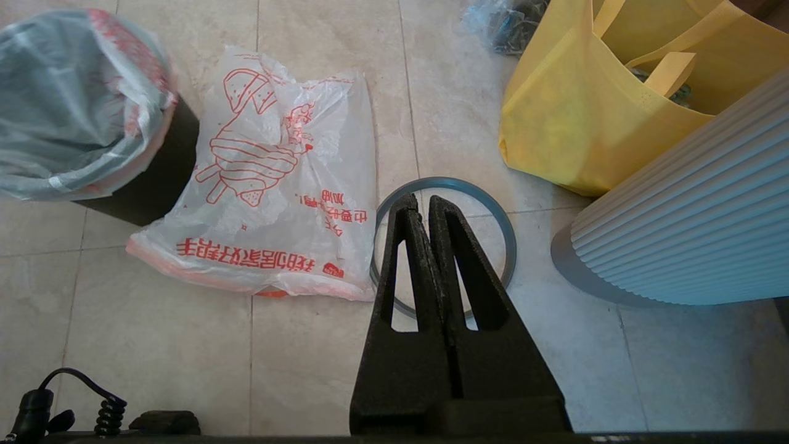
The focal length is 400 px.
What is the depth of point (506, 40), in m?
0.774
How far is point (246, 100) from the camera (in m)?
0.672
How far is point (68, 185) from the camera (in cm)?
44.2
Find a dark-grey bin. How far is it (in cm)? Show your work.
Location: (156, 185)
Edge pixels: (112, 216), (198, 132)
Span in pixels = sqrt((198 - 112)^2 + (216 - 132)^2) = 120 px
Actual span ≈ 17.8 cm
Depth = focal length * actual span / span in pixels = 400 * 17.8 / 120 = 59.3 cm
